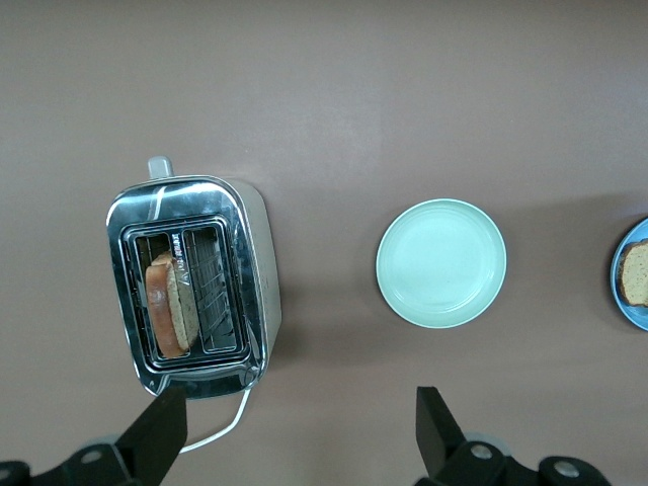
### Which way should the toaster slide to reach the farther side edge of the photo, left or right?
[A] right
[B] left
[A] right

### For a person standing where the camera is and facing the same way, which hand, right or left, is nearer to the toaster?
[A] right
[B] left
[B] left

